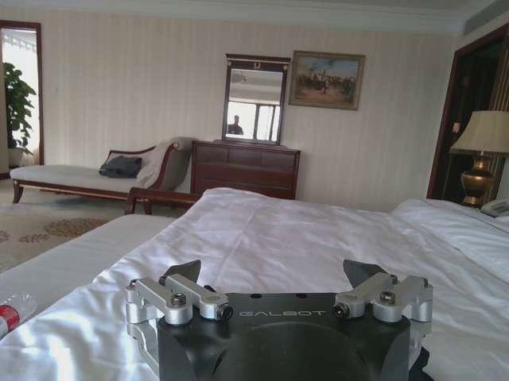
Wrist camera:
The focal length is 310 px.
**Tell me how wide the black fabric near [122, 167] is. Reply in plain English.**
0.8 ft, roughly.

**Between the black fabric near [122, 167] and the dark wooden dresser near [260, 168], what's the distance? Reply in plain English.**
About 4.9 ft apart.

